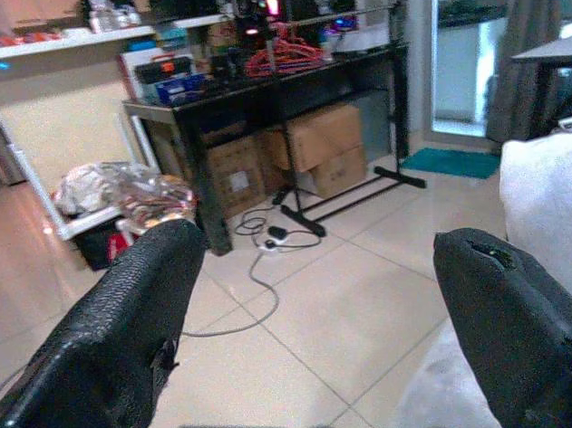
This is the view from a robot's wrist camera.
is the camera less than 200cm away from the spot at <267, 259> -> Yes.
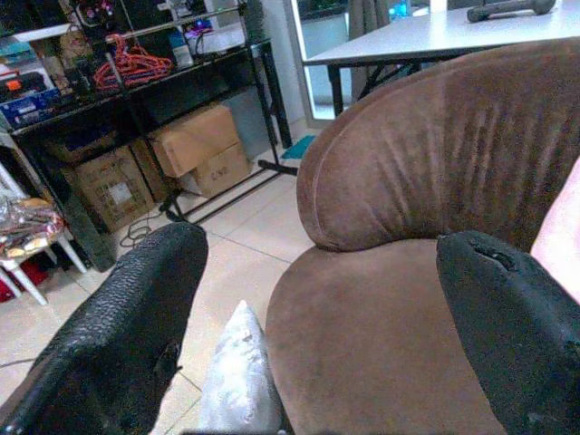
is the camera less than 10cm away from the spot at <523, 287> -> Yes.
